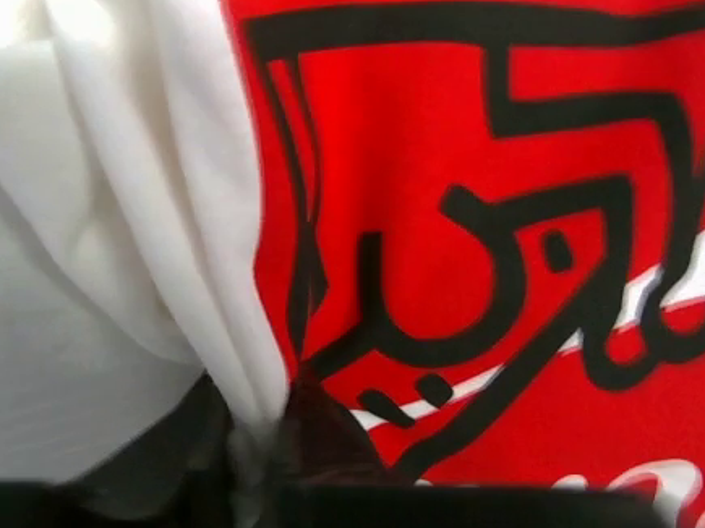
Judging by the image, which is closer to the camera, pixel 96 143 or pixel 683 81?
pixel 96 143

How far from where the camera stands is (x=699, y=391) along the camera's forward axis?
6.71 inches

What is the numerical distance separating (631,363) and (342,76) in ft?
0.33

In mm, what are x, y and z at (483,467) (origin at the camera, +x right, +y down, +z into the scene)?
(31, 49, 154)

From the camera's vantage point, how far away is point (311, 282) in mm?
128

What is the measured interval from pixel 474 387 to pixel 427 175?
5.0 centimetres

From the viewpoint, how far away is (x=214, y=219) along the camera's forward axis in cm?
11.4

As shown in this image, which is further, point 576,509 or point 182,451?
point 182,451

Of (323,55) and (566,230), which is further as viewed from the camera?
(566,230)

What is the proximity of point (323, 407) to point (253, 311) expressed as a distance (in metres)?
0.02

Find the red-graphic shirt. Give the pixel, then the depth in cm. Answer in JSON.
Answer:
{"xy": [509, 235], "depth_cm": 14.4}

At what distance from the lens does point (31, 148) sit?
110 millimetres

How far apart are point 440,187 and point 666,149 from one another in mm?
59

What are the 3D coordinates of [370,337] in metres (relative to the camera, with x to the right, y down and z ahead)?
(0.004, 0.016, 0.136)

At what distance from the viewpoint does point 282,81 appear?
124 millimetres

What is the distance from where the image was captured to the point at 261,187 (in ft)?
0.39

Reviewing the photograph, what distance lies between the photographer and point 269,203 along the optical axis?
121mm

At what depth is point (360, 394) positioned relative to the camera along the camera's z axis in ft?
0.45
